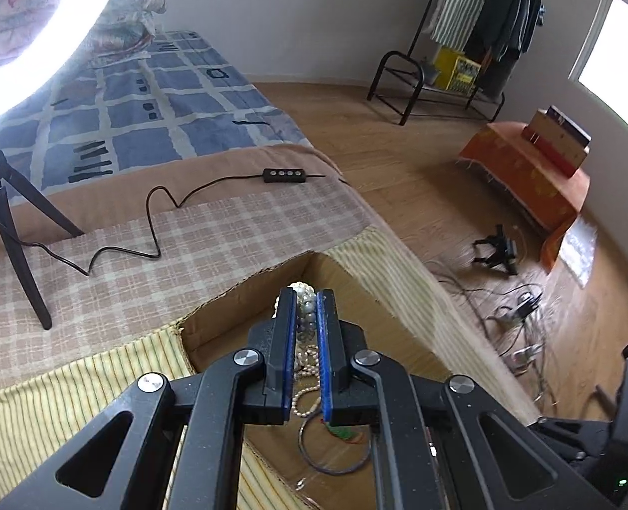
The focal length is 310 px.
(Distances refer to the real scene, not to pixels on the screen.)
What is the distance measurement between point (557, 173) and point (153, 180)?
1763 mm

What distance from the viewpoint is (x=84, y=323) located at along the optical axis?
245 mm

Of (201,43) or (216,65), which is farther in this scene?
(201,43)

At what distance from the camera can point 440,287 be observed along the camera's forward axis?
1.339ft

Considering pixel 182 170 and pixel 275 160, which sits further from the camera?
pixel 275 160

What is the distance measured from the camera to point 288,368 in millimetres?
77

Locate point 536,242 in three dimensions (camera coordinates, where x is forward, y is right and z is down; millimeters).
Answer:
(1261, 1131, -27)

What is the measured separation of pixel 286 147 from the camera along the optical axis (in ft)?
1.778

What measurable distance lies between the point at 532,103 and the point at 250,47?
8.456ft

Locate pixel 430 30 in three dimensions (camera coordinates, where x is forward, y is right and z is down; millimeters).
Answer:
(1293, 676, -1236)

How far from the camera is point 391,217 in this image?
1034 millimetres

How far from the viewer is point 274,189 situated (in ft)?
1.495

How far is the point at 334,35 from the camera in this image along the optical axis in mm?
1464

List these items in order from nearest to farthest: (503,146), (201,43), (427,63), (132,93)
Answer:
(132,93) < (201,43) < (503,146) < (427,63)

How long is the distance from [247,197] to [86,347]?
29.2cm

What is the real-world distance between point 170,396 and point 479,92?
2.991 meters

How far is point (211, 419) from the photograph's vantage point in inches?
2.16

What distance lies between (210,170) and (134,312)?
0.826ft

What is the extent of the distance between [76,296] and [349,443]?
31.5 centimetres

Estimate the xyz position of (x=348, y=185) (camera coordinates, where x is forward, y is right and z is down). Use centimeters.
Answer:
(52.1, 6.0, -11.9)

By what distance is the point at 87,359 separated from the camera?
0.220m

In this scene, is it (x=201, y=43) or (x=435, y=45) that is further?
(x=435, y=45)

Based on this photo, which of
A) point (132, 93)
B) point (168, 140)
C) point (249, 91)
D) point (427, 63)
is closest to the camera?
point (168, 140)
